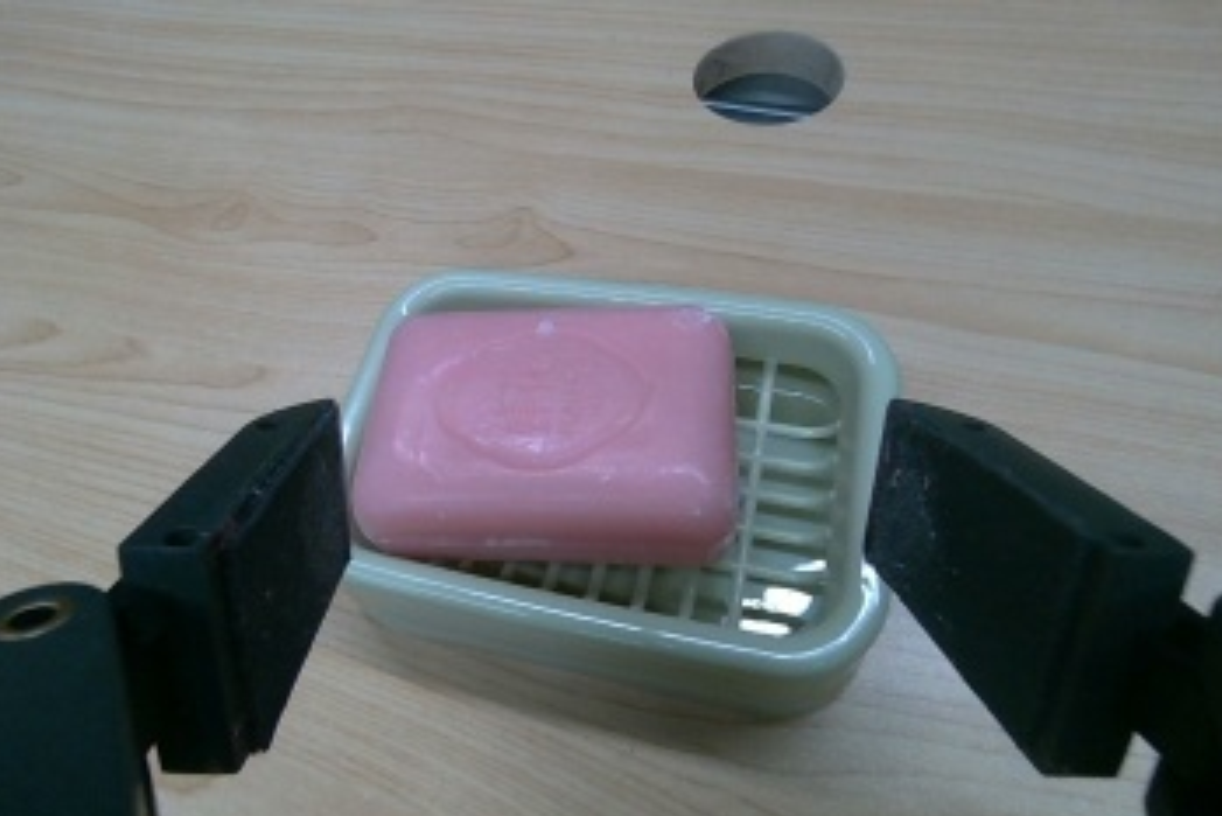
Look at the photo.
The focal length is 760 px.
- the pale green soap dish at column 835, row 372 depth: 171 millimetres
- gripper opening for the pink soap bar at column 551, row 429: 54 millimetres
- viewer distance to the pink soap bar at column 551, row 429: 152 millimetres
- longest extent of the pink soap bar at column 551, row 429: 77 millimetres
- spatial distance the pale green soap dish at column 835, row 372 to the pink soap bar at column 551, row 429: 68 millimetres
